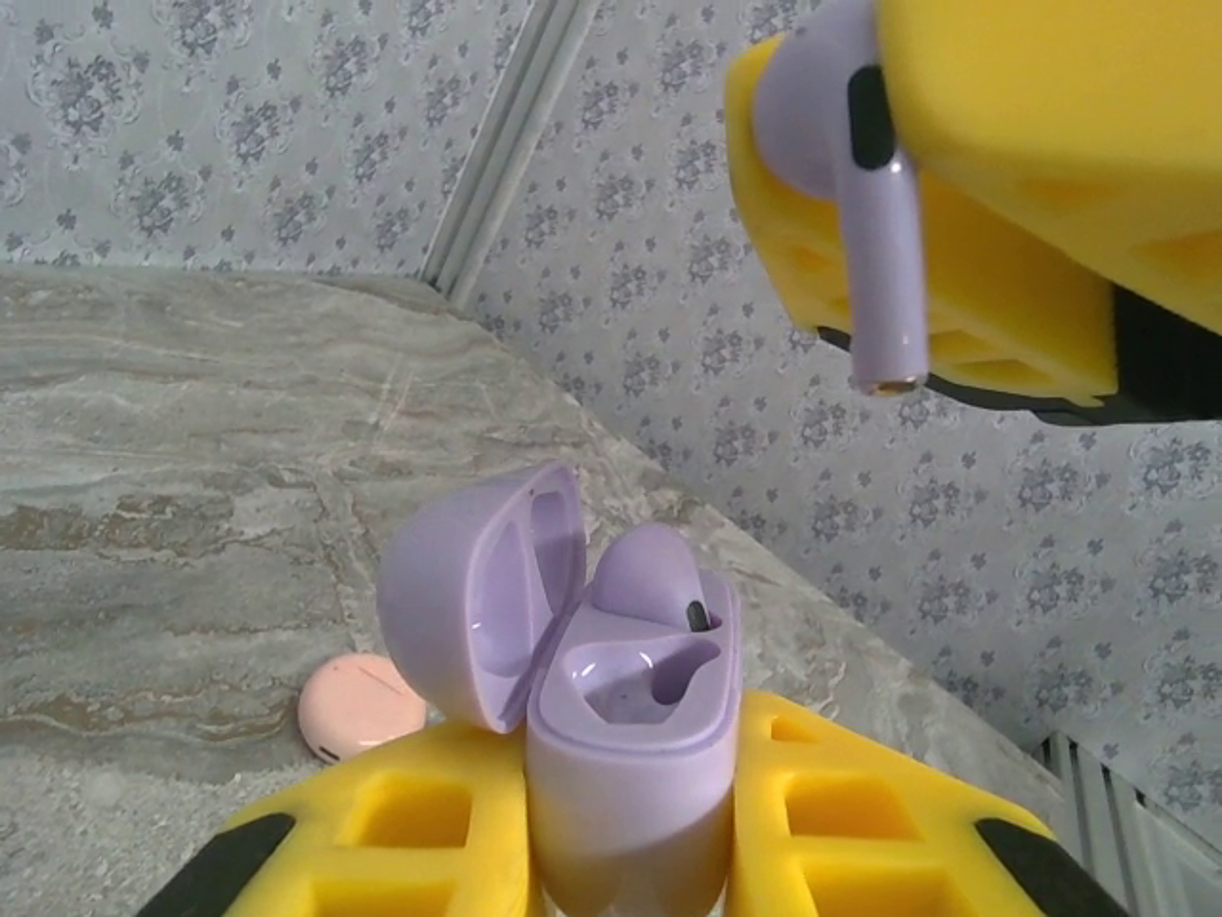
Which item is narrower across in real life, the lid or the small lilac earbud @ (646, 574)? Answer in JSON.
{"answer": "small lilac earbud"}
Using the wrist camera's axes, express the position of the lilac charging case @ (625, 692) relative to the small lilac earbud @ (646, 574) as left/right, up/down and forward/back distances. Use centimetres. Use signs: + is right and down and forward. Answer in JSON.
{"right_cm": -0.2, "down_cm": 1.1, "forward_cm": -0.8}
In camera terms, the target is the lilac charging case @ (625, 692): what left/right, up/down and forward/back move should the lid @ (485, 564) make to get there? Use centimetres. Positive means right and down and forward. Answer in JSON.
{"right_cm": 1.3, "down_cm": 1.5, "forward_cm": 0.8}
